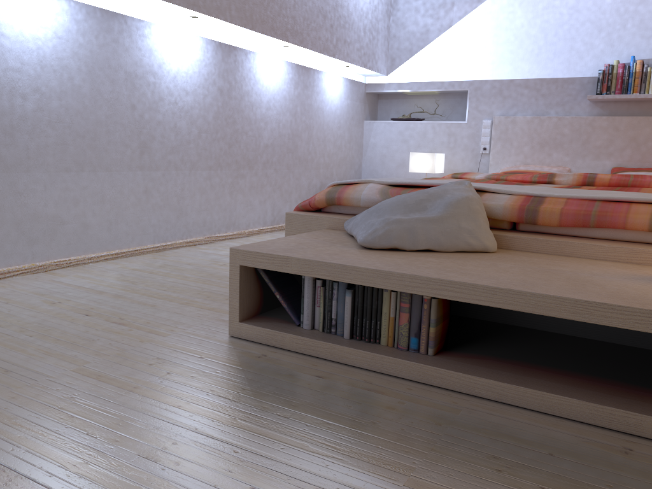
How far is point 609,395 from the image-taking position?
141cm

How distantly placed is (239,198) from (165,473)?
119 inches

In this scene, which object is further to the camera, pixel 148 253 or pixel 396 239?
pixel 148 253

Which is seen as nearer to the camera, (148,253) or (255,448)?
(255,448)

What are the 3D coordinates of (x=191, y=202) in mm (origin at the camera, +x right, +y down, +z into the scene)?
(-856, -266, 3605)

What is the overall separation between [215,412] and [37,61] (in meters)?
2.08

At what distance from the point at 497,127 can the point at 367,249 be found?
3.36 m

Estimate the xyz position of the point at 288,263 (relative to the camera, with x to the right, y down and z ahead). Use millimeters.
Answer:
(-116, 60, 1754)

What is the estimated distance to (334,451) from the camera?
1.20 m

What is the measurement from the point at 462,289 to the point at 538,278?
24 centimetres

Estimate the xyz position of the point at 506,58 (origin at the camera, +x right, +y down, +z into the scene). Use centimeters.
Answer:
(155, -159, 484)

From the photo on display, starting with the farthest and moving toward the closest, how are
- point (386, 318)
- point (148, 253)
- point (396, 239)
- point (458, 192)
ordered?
point (148, 253) → point (458, 192) → point (396, 239) → point (386, 318)

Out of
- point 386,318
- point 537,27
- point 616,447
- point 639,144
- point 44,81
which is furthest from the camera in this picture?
point 537,27

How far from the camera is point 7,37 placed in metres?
2.49

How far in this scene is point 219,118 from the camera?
12.3 ft

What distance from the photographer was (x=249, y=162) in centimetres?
407

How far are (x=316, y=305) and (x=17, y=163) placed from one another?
168 centimetres

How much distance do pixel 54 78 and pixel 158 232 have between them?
3.39 ft

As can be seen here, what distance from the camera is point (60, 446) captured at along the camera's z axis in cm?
118

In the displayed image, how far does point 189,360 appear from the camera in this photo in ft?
5.53

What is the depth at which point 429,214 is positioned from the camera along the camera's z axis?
6.53 ft

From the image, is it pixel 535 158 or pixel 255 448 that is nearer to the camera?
pixel 255 448

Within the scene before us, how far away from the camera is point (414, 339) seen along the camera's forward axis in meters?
1.66
